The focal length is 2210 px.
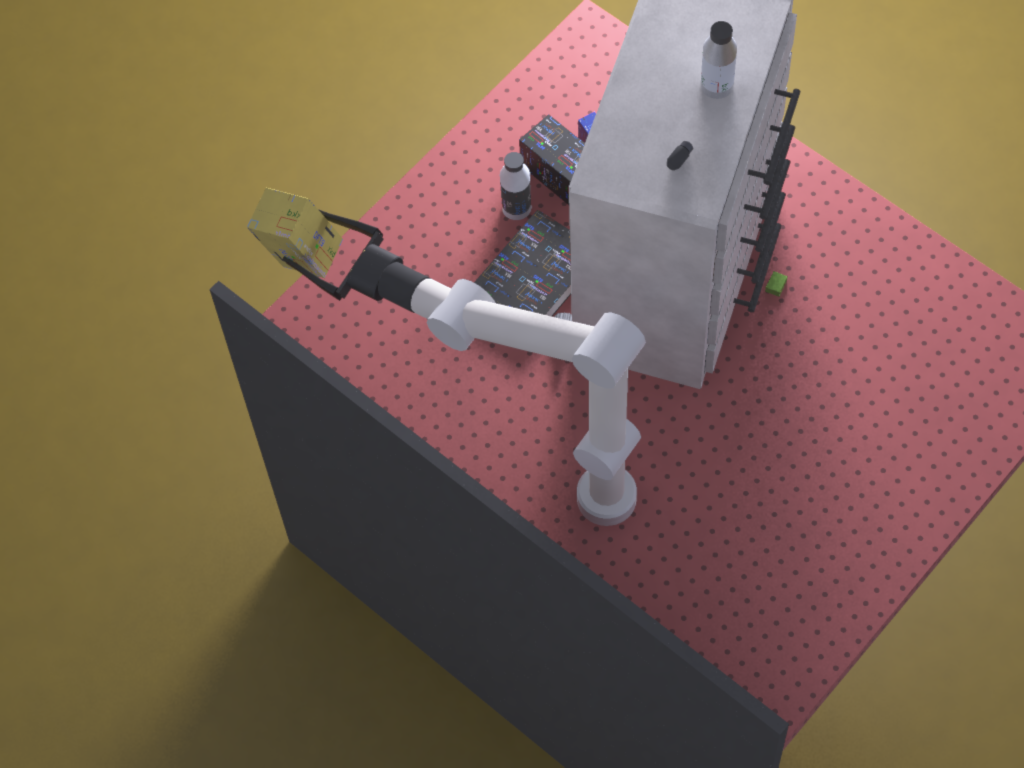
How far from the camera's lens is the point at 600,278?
125.01 inches

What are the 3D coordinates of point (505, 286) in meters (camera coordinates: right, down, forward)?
(-0.010, -0.152, 3.436)

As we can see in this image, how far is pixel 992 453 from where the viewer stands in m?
3.310

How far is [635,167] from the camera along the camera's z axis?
9.873 ft

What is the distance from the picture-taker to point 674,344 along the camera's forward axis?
10.753ft

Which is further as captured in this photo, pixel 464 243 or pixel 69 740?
pixel 69 740

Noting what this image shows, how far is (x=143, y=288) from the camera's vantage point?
173.80 inches

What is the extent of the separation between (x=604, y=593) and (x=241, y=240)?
1.660m

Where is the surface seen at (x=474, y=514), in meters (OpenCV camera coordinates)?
(-0.054, 0.189, 3.194)

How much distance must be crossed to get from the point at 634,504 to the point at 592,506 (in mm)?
65

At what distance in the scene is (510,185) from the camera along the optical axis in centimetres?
343.9

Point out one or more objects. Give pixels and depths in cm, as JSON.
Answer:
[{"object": "bottle", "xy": [719, 61], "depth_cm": 297.8}, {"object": "plug", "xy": [679, 155], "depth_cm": 299.1}]

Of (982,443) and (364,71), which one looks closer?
(982,443)

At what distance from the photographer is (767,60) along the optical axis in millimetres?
3082

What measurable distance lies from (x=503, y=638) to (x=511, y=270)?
0.605 metres

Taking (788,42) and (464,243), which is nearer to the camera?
(788,42)

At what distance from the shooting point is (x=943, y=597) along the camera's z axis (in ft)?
13.305

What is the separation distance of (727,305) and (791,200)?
306 mm
